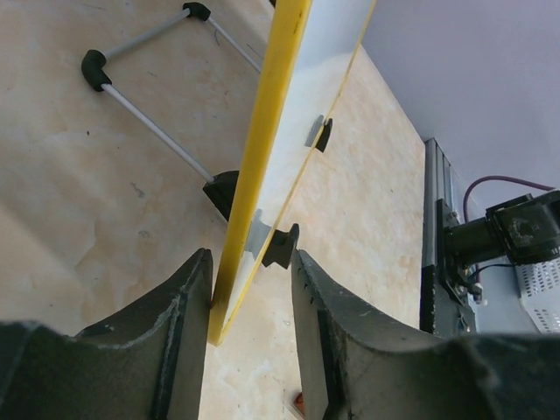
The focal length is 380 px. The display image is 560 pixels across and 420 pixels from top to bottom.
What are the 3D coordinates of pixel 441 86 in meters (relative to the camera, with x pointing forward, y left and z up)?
(0.773, -0.319, 0.246)

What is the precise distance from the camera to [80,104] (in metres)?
0.197

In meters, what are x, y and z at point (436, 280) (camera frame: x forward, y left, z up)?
(0.502, -0.200, -0.091)

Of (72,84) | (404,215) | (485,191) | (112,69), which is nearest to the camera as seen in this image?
(72,84)

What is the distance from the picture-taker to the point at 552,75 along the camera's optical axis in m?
0.710

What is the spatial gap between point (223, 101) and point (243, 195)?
21.8cm

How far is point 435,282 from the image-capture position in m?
0.498

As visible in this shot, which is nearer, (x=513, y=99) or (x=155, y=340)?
(x=155, y=340)

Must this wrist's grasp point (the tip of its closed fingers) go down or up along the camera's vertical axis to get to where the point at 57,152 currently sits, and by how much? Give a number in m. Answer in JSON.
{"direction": "up", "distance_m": 0.048}

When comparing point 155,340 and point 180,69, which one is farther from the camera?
point 180,69

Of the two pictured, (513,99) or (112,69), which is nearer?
(112,69)

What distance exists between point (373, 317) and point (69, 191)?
0.504 ft

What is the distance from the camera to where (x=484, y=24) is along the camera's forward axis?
0.691 meters

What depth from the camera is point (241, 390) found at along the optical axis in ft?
0.695

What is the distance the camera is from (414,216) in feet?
1.817

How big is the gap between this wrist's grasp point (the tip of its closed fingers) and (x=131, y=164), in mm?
105

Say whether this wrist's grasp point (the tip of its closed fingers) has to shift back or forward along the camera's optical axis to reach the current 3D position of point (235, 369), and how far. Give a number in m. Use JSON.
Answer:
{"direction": "forward", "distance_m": 0.065}

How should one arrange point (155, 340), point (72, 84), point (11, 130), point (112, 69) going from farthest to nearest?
point (112, 69) → point (72, 84) → point (11, 130) → point (155, 340)

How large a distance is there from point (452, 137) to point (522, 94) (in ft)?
0.463

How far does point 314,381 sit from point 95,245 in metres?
0.131

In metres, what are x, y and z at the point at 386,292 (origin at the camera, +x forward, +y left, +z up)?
(0.396, -0.108, -0.085)

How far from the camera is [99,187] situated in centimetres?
18.8

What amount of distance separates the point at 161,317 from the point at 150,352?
0.076 feet

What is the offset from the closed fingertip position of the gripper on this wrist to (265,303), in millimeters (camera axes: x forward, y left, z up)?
(104, -2, -43)

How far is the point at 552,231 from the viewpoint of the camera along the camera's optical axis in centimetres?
49.3

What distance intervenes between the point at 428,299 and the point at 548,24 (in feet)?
1.765

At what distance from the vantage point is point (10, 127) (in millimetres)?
164
